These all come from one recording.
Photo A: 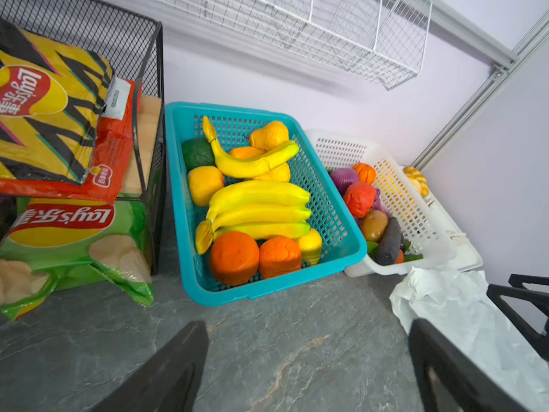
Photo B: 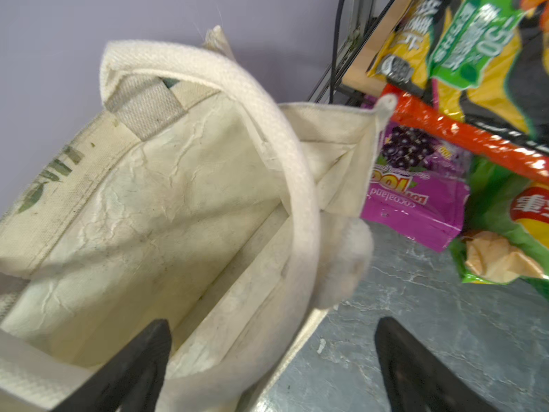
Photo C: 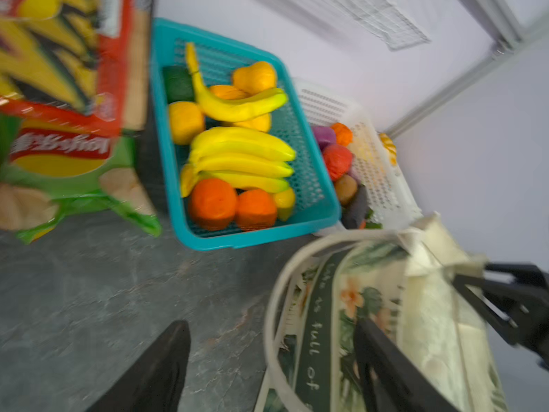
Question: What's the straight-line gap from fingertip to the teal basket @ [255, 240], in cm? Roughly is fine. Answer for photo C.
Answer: 20 centimetres.

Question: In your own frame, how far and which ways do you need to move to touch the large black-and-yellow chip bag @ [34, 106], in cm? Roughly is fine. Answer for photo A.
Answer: Left: 22 centimetres, up: 7 centimetres and forward: 14 centimetres.

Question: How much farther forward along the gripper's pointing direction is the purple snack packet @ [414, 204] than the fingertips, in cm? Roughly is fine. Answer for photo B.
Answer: 15 centimetres.

